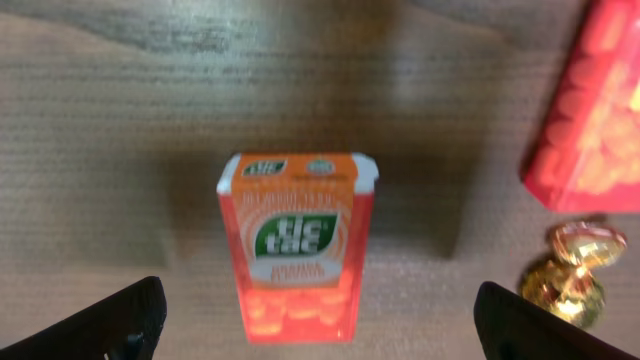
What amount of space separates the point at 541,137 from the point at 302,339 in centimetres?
9.3

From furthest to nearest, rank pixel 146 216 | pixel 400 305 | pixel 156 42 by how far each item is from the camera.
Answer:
pixel 400 305 → pixel 146 216 → pixel 156 42

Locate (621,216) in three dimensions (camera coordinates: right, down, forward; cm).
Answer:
(9.9, 1.1, 10.3)

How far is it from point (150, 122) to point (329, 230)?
0.180 ft

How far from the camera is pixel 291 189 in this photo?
0.077 m

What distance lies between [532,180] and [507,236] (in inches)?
0.95

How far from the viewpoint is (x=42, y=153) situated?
0.292ft

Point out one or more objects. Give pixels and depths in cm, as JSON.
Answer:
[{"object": "orange box", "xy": [297, 251], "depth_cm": 8.5}]

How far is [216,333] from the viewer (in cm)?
12.7

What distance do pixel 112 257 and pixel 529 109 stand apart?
0.440ft

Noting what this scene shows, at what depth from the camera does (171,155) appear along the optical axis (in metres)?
0.090

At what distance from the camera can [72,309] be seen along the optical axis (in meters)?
0.119

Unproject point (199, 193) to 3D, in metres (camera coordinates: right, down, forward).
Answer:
(-0.034, 0.004, 0.096)

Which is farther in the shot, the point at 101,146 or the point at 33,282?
the point at 33,282

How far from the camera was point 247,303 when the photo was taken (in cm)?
9.4

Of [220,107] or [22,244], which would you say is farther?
[22,244]

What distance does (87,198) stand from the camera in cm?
9.7

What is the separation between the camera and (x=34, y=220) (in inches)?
3.93
